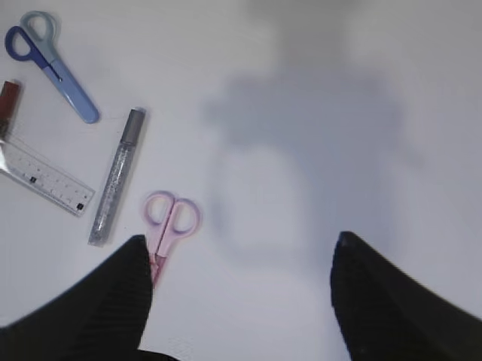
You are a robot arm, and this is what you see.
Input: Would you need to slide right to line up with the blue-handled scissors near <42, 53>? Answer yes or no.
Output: no
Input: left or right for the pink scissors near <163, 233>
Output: left
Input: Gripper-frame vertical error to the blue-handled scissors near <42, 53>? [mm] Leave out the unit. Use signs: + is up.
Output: 26
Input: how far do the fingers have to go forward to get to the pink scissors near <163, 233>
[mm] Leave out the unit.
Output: 182
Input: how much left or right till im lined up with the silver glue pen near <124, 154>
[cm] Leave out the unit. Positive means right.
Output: -10.0
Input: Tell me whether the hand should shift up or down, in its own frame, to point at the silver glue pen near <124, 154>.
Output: down
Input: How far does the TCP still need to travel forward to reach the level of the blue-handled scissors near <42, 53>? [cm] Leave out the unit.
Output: 26.7
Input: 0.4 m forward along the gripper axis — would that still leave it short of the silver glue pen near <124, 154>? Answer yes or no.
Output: no
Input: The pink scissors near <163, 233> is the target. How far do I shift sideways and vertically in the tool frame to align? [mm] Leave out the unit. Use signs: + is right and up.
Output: -66, -121
